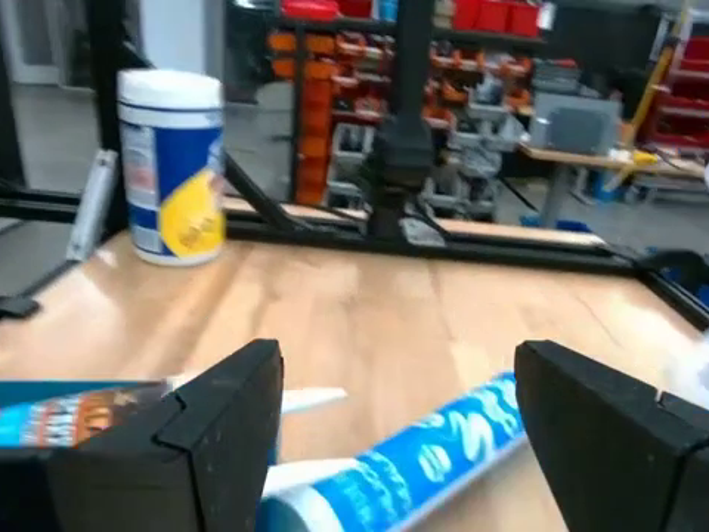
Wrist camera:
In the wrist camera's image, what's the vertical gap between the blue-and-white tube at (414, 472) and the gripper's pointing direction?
You need 5.5 inches down.
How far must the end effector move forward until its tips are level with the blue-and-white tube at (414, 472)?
4.3 inches forward.
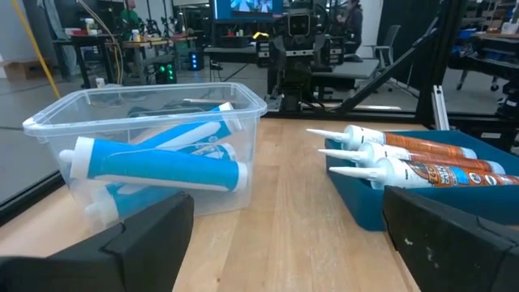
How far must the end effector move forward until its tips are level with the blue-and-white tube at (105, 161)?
6.5 inches forward.
